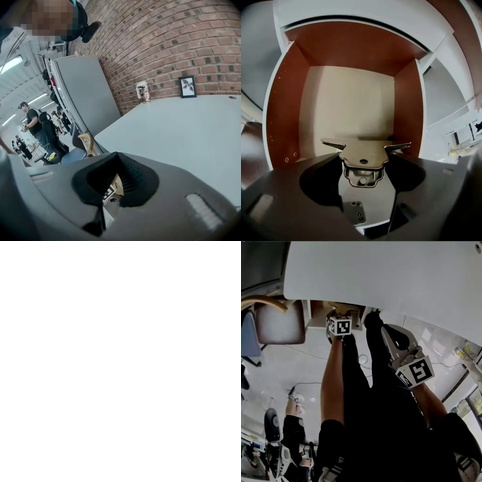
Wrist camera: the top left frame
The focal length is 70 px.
From the camera's viewpoint, the farther of point (181,122) and point (150,59) is point (150,59).
The range from the camera to the patterned cup at (142,92) is 54.9 cm.
Seen from the camera, point (166,104) lies at a depth of 43.0 cm.
Between point (155,62) and point (122,97), the more distant from the lens is point (122,97).
Between point (163,94) and point (169,125), the greater distance from the camera belongs to point (163,94).
The vector from the patterned cup at (142,92) to point (122,97) has a length of 37.7 cm.
